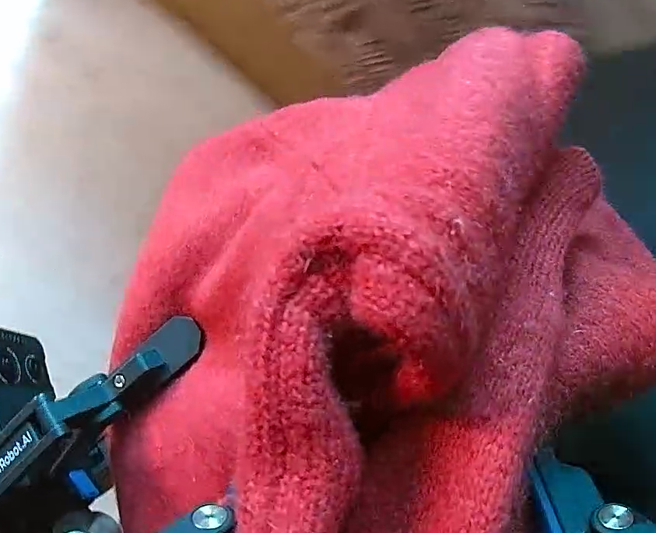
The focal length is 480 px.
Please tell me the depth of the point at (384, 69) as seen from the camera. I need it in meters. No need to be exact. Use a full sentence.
The scene depth at the point at (384, 69) is 0.7 m.
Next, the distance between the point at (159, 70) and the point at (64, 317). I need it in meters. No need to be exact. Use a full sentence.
The straight-line distance between the point at (159, 70) and the point at (64, 317) is 0.9 m.
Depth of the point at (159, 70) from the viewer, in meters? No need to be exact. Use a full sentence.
From where the picture was taken, the point at (159, 70) is about 1.6 m away.
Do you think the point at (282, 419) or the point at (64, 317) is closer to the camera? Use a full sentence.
When the point at (282, 419) and the point at (64, 317) are compared by distance to the camera, the closer is the point at (282, 419).
